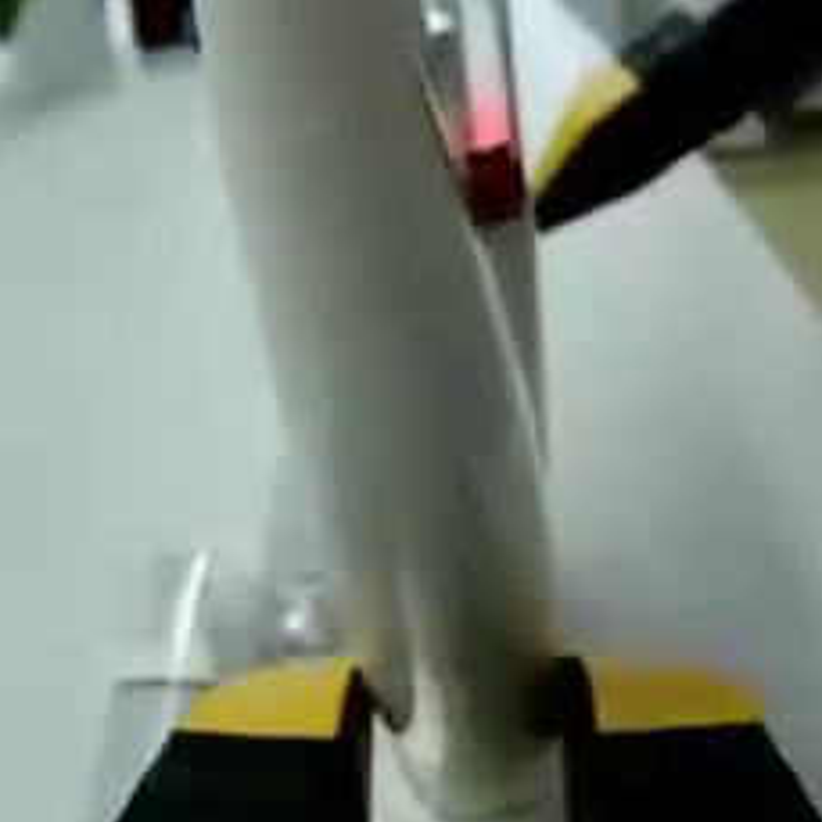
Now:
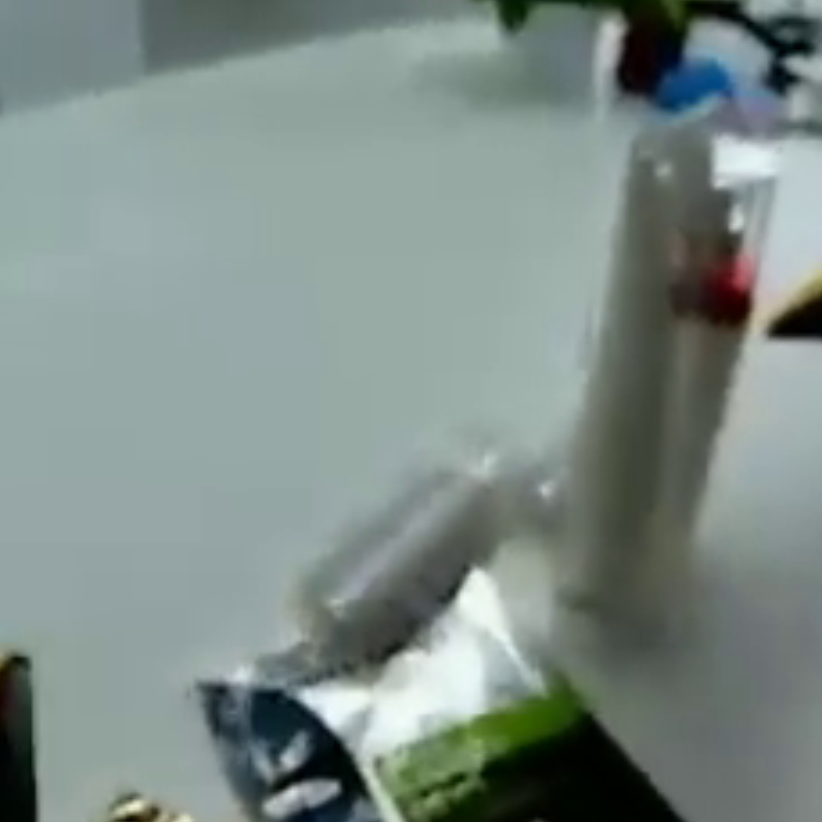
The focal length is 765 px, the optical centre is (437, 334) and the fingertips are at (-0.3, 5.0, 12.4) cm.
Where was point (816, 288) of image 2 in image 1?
[579, 128]
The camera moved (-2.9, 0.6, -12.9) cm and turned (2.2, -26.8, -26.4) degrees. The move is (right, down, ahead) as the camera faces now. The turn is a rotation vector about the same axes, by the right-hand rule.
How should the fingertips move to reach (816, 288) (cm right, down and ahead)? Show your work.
Same point in image 1: (579, 128)
Lens distortion: too large to triangulate
Estimated depth ≈ 26.6 cm
Right of the camera ≈ 14.5 cm
Down from the camera ≈ -1.7 cm
From the fingertips = (right, down, depth) - fingertips = (14.5, -1.7, 26.6) - (-0.3, 5.0, 12.4) = (14.8, -6.7, 14.2) cm
Is that point where the fingertips would close? no
